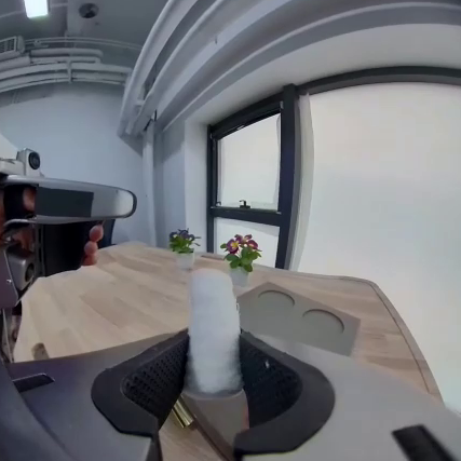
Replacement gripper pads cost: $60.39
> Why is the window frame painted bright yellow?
It isn't yellow; it's dark.
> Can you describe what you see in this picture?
A gripper holds a white, fuzzy-looking object over a light wooden table with two small potted flowers and a grey tray-like piece with round recesses, beside large windows.
> 70mm wide hole, the object near (213,323) pass or not
Yep
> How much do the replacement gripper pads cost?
$60.39
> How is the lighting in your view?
The scene is well lit, with very bright, washed-out windows.
